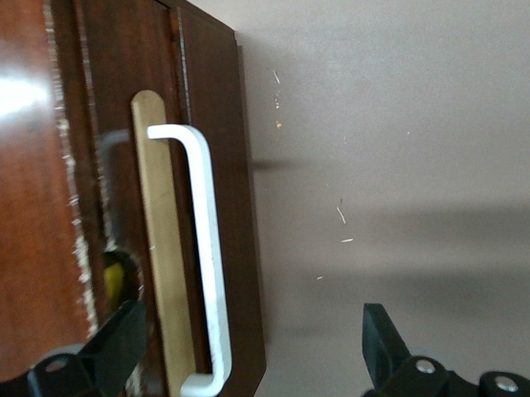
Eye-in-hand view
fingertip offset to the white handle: left 2.2 centimetres; down 5.1 centimetres; forward 4.2 centimetres
